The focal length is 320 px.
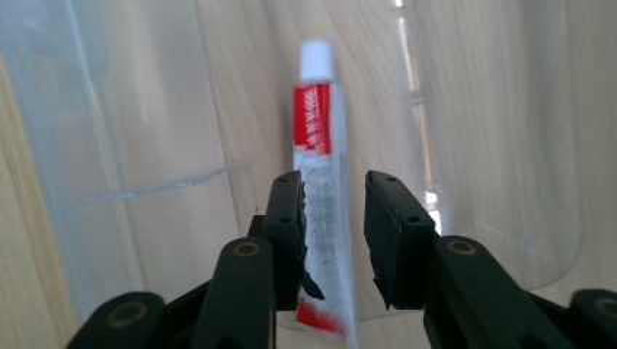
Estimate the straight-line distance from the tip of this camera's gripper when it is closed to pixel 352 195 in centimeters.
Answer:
4.8

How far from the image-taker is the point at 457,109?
0.155 metres

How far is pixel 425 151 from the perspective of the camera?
15.6cm

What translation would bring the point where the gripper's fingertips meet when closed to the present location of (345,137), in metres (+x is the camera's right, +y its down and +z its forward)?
(0.009, -0.024, 0.039)

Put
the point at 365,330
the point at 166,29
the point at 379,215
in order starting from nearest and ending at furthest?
the point at 379,215 < the point at 166,29 < the point at 365,330

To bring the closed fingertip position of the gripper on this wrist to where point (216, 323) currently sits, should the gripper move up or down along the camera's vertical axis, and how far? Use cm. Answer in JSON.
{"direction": "down", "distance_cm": 1.7}

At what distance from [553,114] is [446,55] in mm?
62

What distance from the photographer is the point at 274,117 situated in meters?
0.153

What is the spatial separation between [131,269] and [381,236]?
13.5cm

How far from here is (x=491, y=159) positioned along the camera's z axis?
15.8 cm

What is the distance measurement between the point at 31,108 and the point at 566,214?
0.271 m

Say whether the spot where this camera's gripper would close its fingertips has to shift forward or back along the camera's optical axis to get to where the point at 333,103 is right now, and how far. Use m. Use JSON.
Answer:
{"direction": "forward", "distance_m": 0.020}

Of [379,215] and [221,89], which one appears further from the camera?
[221,89]

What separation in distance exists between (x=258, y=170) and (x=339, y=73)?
61 mm

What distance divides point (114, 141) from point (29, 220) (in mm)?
58

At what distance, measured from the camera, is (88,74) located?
14.8cm

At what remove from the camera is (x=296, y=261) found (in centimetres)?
7.6

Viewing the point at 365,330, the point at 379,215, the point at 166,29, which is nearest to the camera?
the point at 379,215

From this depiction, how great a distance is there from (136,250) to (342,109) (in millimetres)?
123

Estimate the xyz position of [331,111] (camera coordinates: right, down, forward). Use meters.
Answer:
(0.010, -0.026, 0.131)

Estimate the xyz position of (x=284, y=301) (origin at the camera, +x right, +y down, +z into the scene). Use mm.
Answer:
(-6, 31, 78)

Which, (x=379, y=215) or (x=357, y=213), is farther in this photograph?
(x=357, y=213)

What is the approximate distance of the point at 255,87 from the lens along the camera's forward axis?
15.1cm

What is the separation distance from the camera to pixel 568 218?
0.163 meters

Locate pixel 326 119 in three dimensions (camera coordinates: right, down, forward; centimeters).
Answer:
(0.8, -2.3, 13.1)

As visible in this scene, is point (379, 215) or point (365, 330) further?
point (365, 330)

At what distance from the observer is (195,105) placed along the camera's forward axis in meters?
0.151
